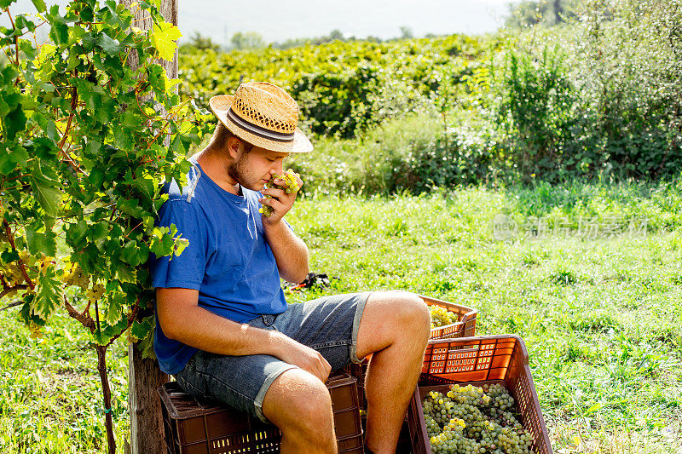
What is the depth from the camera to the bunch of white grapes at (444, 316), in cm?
318.8
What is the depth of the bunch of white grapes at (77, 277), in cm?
223.4
